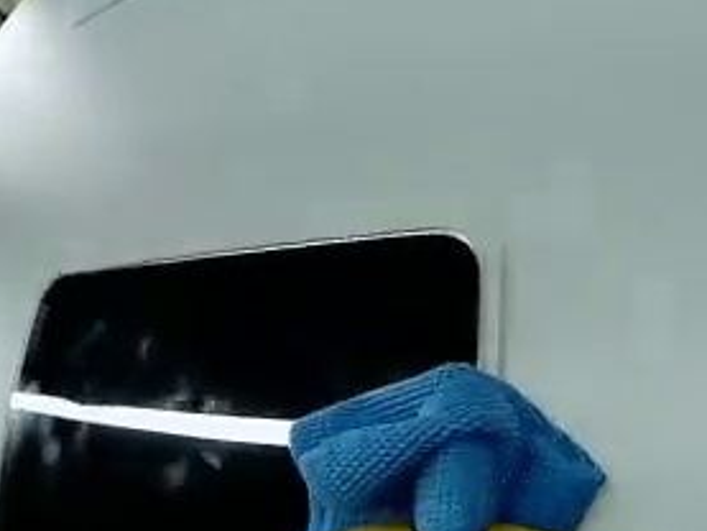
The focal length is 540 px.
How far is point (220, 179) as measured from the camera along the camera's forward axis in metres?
0.237

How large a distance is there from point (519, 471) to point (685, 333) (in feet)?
0.219

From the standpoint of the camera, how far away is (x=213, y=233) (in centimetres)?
22.1

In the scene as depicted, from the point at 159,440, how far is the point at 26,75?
0.508 metres

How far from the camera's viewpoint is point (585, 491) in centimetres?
11.2

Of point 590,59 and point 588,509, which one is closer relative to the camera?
point 588,509

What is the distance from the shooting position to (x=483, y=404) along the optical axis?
0.349ft

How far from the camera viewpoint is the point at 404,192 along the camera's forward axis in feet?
0.621

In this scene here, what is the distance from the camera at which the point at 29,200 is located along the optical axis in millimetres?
328

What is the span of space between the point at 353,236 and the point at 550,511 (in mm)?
113

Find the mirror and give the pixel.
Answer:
(241, 368)

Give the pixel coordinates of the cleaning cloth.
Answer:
[445, 450]

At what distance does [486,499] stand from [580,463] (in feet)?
0.102

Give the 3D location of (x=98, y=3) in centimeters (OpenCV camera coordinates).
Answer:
(-28.6, -28.4, 49.0)

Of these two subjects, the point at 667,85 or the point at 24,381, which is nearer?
the point at 667,85

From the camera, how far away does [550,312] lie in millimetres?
147

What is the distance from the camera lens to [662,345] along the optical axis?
13.0 cm

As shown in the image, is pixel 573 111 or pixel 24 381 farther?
pixel 24 381

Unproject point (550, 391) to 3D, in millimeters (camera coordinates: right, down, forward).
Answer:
(53, 35, 137)
